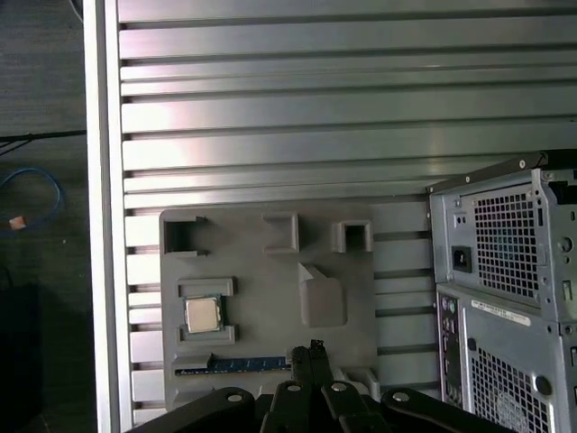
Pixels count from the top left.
Work out how much farther the spot at (23, 24) lies from the camera than the thin green-edged circuit strip seen at (236, 363) does. In inches, please. -> It's 35.2in farther away.
What distance separates the grey fixture seen at (270, 271) from the camera? In inches, please. -> About 14.4in.
I want to know how far the cpu seen at (203, 314) is from the grey fixture seen at (270, 271). In inches, please. -> I get 3.1in.
How far back from the lens is the cpu seen at (203, 314)? In inches, please. -> Roughly 13.7in.
